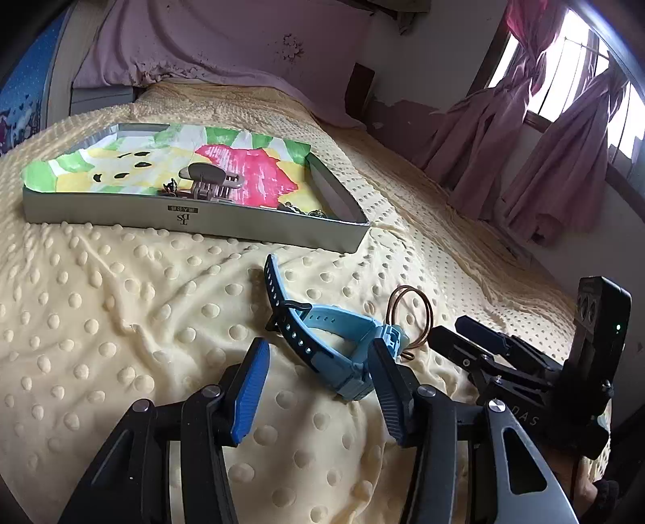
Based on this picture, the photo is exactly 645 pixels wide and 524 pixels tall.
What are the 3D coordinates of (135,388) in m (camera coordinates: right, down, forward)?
(-0.090, 0.053, 0.089)

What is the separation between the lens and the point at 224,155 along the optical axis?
311mm

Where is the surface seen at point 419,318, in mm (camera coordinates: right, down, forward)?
(92, 34, 211)

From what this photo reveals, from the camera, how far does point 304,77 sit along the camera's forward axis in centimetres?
119.1

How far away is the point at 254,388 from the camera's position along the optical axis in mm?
88

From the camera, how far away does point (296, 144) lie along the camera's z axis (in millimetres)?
366

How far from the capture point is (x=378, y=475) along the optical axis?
0.331 ft

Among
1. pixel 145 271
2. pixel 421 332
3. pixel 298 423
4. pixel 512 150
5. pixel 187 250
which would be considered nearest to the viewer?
pixel 298 423

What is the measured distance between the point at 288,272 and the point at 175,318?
88 mm

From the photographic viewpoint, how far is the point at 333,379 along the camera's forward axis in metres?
0.122

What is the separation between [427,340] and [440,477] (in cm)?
13.9

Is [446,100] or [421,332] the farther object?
[446,100]

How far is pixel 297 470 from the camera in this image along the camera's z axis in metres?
0.088

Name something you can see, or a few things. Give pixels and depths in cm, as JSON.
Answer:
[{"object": "smooth plastic watch", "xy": [342, 343], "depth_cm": 15.6}, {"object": "grey metal-looking tray", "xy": [193, 220], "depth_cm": 16.4}]

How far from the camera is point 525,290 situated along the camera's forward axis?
449 millimetres

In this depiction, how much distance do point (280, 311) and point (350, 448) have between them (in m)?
0.086

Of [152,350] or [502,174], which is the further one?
[502,174]

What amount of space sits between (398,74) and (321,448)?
1894 millimetres
